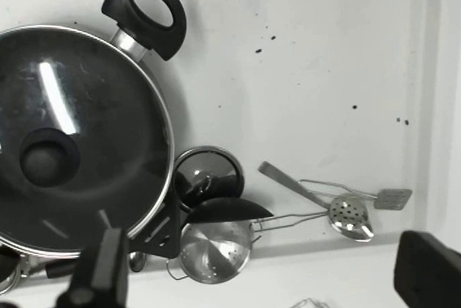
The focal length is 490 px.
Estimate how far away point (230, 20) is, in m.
0.56
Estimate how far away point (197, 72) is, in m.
0.58
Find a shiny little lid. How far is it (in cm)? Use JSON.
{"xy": [209, 170], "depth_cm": 60.9}
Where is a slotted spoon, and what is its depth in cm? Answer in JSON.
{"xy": [349, 215], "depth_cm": 60.1}
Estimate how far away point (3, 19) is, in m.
0.56
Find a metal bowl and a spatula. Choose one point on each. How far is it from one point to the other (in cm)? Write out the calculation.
Metal bowl: at (213, 252), depth ≈ 58.9 cm
Spatula: at (392, 200), depth ≈ 61.6 cm
Offset across the image ≈ 23.6 cm
Depth offset = 61.6 − 58.9 = 2.7 cm
Distance = √(offset across the image² + depth offset²) = √(23.6² + 2.7²) = 23.8 cm
